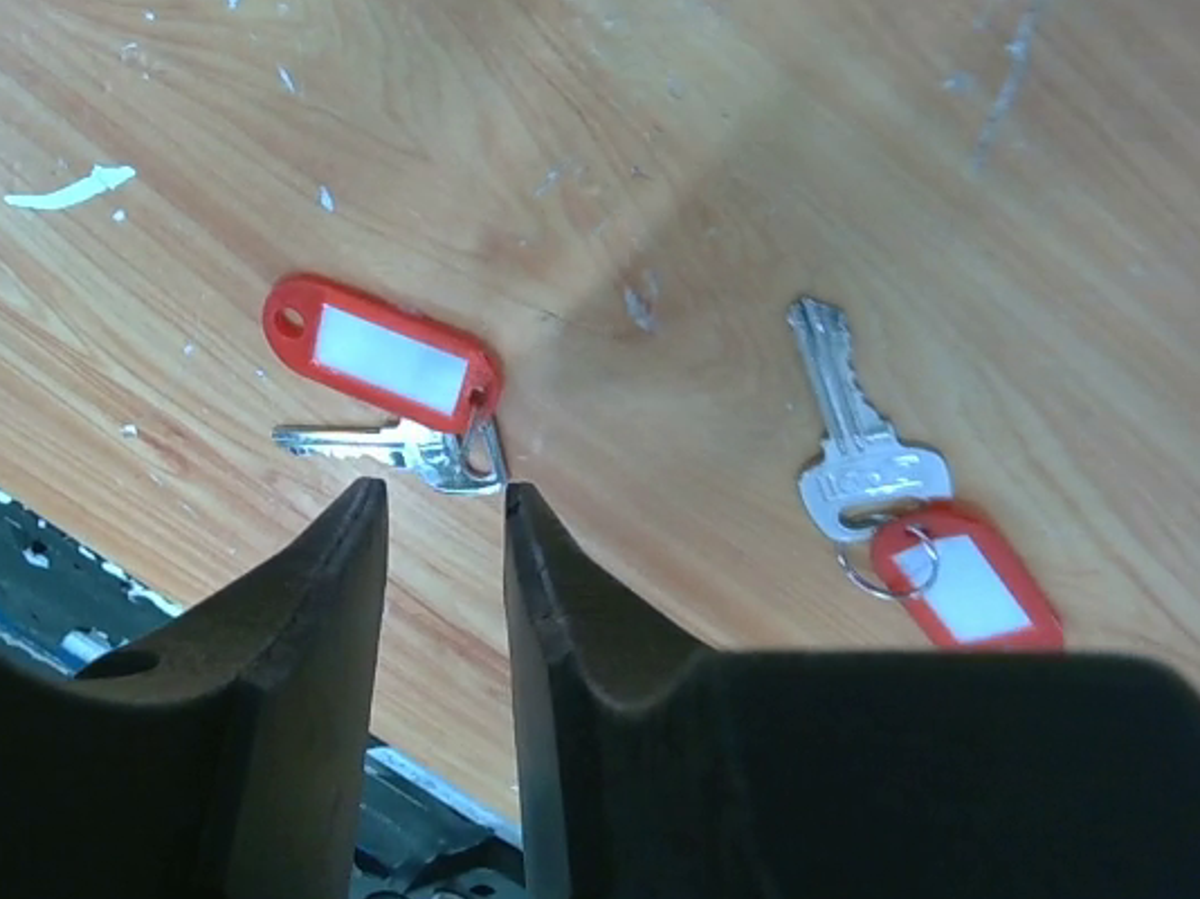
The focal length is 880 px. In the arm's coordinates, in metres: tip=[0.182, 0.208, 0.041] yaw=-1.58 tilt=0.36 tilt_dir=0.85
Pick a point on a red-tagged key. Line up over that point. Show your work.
Red-tagged key: pixel (380, 353)
Spot straight below the gripper: (485, 408)
Offset right in the picture ≈ -0.020 m
Offset up in the picture ≈ 0.009 m
Picture right, in the arm's axes = (cos(yaw), sin(yaw)) = (cos(-1.58), sin(-1.58)) = (-0.009, -1.000)
Picture up, in the arm's axes = (-sin(yaw), cos(yaw)) = (1.000, -0.009)
Move = offset right · picture right + offset up · picture up = -0.020 · (-0.009, -1.000) + 0.009 · (1.000, -0.009) = (0.009, 0.020) m
New position = tip + move = (0.182, 0.208) + (0.009, 0.020) = (0.191, 0.228) m
Length of the move = √(0.009² + 0.020²) = 0.022 m
Already lined up (within 0.02 m)? 0.022 ≥ 0.02, so no
